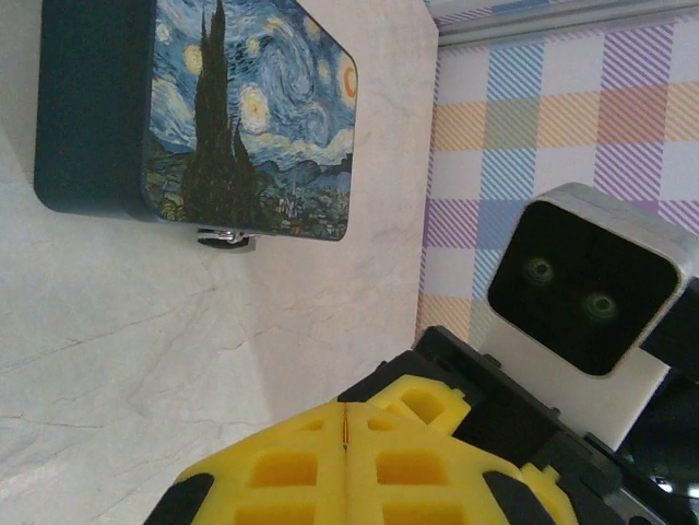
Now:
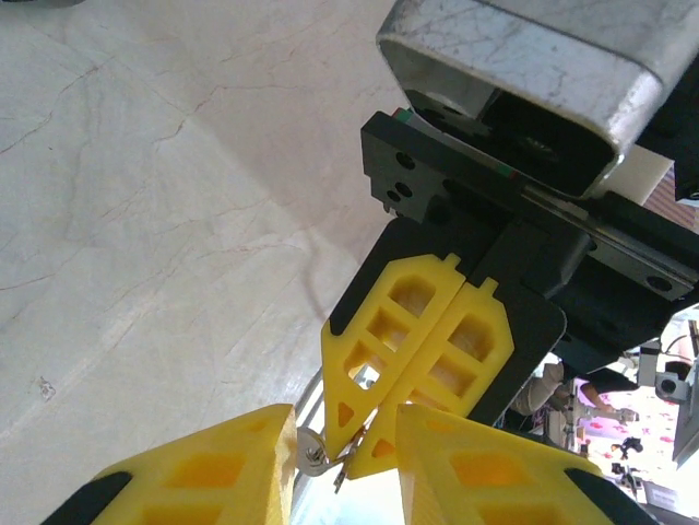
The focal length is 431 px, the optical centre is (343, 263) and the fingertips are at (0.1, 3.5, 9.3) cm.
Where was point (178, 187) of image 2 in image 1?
[217, 389]
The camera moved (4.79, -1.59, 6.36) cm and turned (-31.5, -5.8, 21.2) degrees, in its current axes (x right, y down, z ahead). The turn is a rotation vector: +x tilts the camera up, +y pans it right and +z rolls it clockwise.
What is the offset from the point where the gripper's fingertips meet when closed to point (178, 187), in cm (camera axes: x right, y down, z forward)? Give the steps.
Same point in image 1: (217, 389)
Lens distortion: small
With the camera's turn undone = (217, 389) rotated by (31.5, 5.8, -21.2) degrees = (274, 179)
Shift in x = 274 - 178 = 96 px
Pixels from centre = 274 - 343 = -69 px
Depth = (focal length * move right - pixels from centre * move ahead) / shift = (431 * 4.79 - (-69) * 6.36) / 96 = (2064.49 - (-438.84)) / 96 = 2503.33 / 96 = 26.1 cm
Right of the camera = (x - centre x) * depth / focal length = (178 - 343) * 26.1 / 431 = -10.0 cm
Down from the camera = (y - centre y) * depth / focal length = (187 - 263) * 26.1 / 431 = -4.6 cm
From the fingertips = (right, down, depth) - fingertips = (-10.0, -4.6, 26.1) - (0.1, 3.5, 9.3) = (-10.1, -8.1, 16.8) cm
Between the fingers? no
